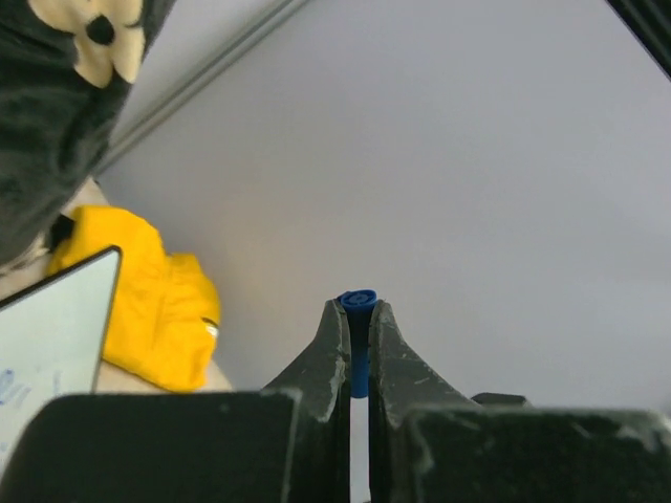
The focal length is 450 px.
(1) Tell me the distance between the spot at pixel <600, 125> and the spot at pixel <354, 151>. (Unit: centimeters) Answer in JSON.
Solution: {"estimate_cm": 43.2}
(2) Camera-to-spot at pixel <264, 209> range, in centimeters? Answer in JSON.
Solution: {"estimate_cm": 88.3}
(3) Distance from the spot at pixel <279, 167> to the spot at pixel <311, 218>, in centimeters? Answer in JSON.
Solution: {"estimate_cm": 11.7}
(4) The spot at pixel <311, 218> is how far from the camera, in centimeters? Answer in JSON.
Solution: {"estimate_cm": 86.5}
